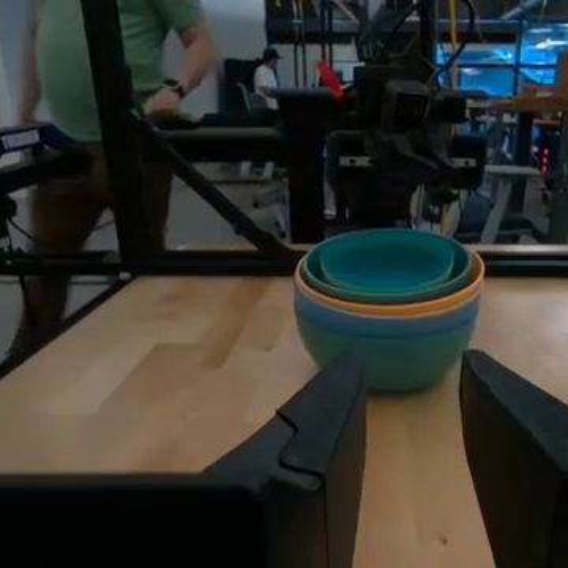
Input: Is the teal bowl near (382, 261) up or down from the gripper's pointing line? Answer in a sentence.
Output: In the gripper frame, pointing straight at the teal bowl near (382, 261) requires the gripper to move down.
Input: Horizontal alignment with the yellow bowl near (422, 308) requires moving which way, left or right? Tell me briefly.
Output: Looks like right.
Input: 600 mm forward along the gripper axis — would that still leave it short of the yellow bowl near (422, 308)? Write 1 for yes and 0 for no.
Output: 0
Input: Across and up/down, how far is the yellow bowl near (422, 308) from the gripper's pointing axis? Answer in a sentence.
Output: The gripper should go 38 mm right and 100 mm down.
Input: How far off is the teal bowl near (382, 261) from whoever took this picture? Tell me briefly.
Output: About 523 mm.
